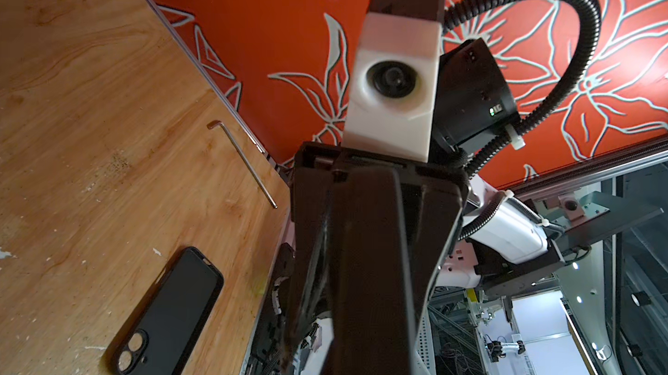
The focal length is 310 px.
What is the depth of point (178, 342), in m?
0.356
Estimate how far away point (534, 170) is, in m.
0.750
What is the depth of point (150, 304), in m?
0.337
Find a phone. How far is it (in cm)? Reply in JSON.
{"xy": [150, 360], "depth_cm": 32.3}
